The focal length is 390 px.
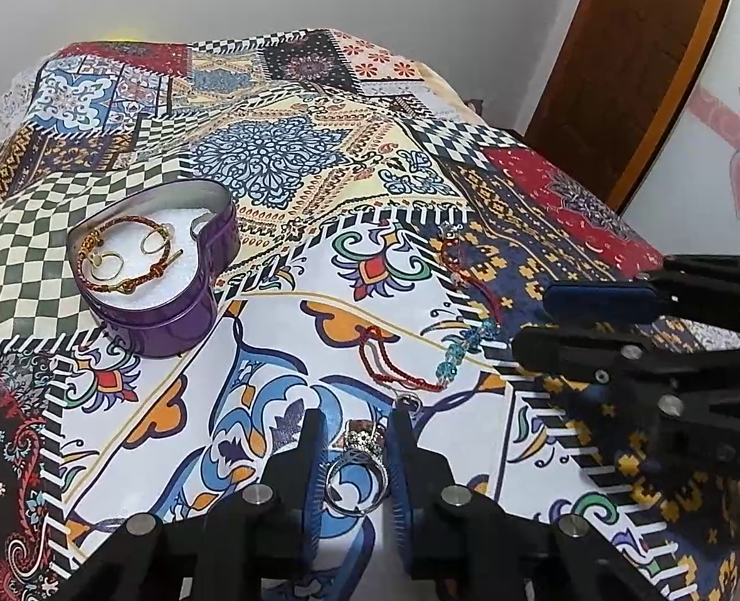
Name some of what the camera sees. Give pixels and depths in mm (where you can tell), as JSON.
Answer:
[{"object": "red cord bracelet", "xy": [394, 374]}, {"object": "patterned bedspread", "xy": [295, 171], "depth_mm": 260}, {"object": "wooden door", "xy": [653, 47]}, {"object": "silver ring", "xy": [354, 478]}, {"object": "purple heart-shaped tin", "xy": [157, 296], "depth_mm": 156}]

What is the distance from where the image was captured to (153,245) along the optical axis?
18.1 centimetres

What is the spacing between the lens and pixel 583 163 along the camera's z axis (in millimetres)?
1635

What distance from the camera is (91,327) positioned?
0.550ft

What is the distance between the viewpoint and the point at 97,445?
0.12 metres

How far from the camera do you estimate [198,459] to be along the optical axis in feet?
0.42

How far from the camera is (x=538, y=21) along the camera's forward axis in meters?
1.48

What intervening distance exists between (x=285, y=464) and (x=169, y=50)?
0.78m

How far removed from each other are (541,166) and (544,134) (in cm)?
187.9

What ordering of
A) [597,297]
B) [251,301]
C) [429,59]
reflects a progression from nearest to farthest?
1. [597,297]
2. [251,301]
3. [429,59]

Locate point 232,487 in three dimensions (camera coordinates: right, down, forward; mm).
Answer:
(-45, 61, 111)

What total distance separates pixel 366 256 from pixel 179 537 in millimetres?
142

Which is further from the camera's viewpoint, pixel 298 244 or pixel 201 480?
pixel 298 244

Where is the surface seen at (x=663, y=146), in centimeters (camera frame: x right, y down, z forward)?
(91.5, -49.9, 87.5)

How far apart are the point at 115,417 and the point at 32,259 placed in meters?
0.14

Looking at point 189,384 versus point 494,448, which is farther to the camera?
point 189,384

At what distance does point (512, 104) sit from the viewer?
75.09 inches

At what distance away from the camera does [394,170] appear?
23.8 centimetres
